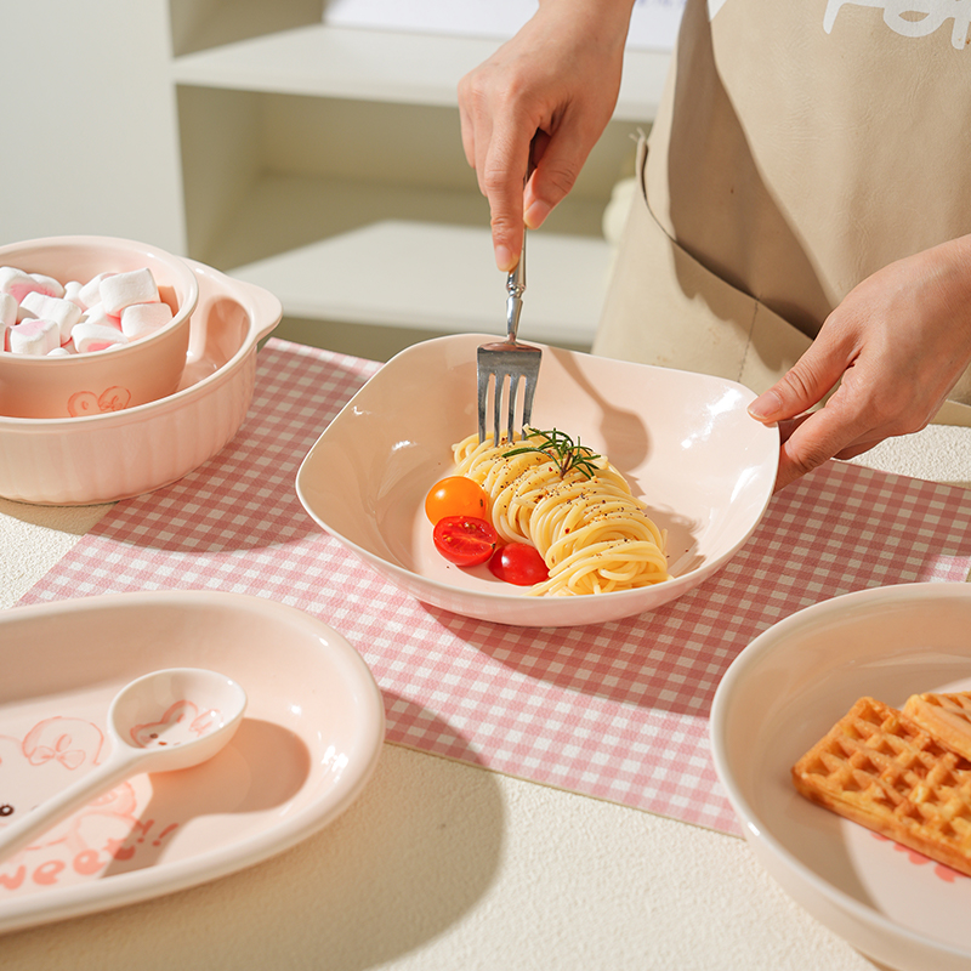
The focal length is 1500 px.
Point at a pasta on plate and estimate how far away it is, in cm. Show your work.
Position in the image: (566, 514)
Opposite edges: (466, 438), (660, 581)
Apparent span = √((660 - 466)² + (581 - 438)²) = 241 px
Real span ≈ 10.1 cm
Depth = focal length × real span / apparent span = 1500 × 10.1 / 241 = 62.9 cm
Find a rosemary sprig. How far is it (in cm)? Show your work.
Position in the image: (558, 450)
Opposite edges: (522, 439), (596, 466)
Apparent span = √((596 - 522)² + (466 - 439)²) = 79 px
Real span ≈ 3.4 cm
Depth = focal length × real span / apparent span = 1500 × 3.4 / 79 = 64.6 cm
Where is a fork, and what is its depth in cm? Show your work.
Position in the image: (507, 363)
Opposite edges: (495, 443), (524, 230)
Apparent span = √((524 - 495)² + (443 - 230)²) = 215 px
Real span ≈ 10.1 cm
Depth = focal length × real span / apparent span = 1500 × 10.1 / 215 = 70.5 cm
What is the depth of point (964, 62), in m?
0.726
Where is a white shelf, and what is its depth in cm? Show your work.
Position in the image: (380, 68)
Opposite edges: (176, 61), (660, 79)
Apparent span = √((660 - 176)² + (79 - 61)²) = 484 px
Real span ≈ 37.2 cm
Depth = focal length × real span / apparent span = 1500 × 37.2 / 484 = 115.3 cm
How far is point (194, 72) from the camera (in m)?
1.145
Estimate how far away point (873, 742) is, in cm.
53.7
